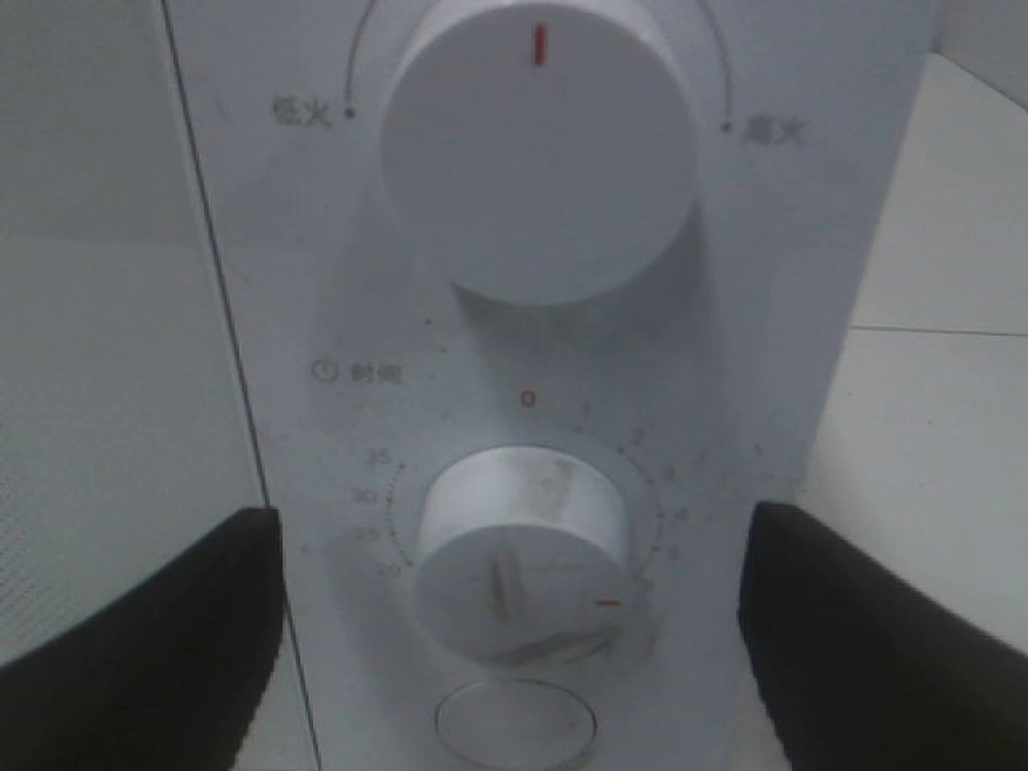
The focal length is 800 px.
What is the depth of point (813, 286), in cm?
11.6
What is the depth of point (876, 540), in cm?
29.5
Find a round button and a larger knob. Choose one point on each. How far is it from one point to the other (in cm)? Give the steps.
Round button: pixel (514, 722), depth: about 17.8 cm
Larger knob: pixel (542, 153), depth: about 9.0 cm
Difference in the image plane: about 10.3 cm
Depth difference = 17.8 - 9.0 = 8.8 cm
Distance = sqrt(difference in the image plane^2 + depth difference^2) = sqrt(10.3^2 + 8.8^2) = 13.5 cm
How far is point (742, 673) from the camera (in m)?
0.167
